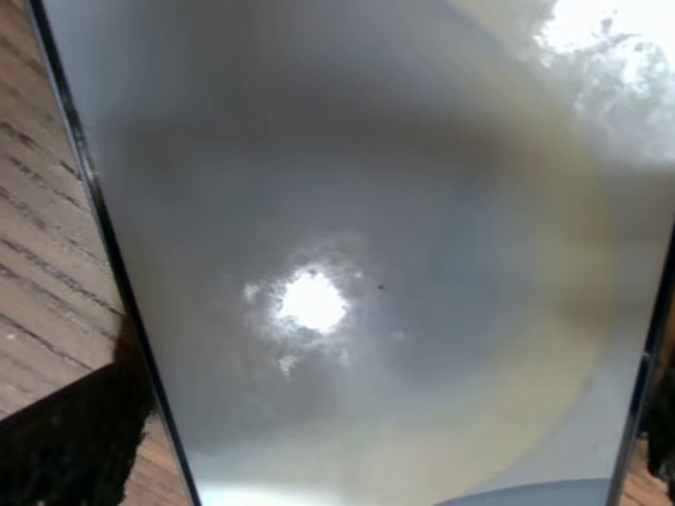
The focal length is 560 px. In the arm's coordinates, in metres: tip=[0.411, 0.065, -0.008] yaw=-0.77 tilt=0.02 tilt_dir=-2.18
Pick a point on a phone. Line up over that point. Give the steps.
Phone: pixel (390, 79)
Where the gripper would land: (399, 395)
Gap right in the image ≈ -0.001 m
Gap up in the image ≈ 0.057 m
Image right, in the arm's axes = (cos(yaw), sin(yaw)) = (cos(-0.77), sin(-0.77)) = (0.718, -0.696)
Image up, in the arm's axes = (-sin(yaw), cos(yaw)) = (0.696, 0.718)
Move = gap right * image right + gap up * image up = -0.001 * (0.718, -0.696) + 0.057 * (0.696, 0.718) = (0.039, 0.042) m
Target = tip + move = (0.411, 0.065) + (0.039, 0.042) = (0.450, 0.107) m
Distance to move = sqrt(0.039^2 + 0.042^2) = 0.057 m
Lined up before moving (within 0.02 m)? 0.057 >= 0.02, so no
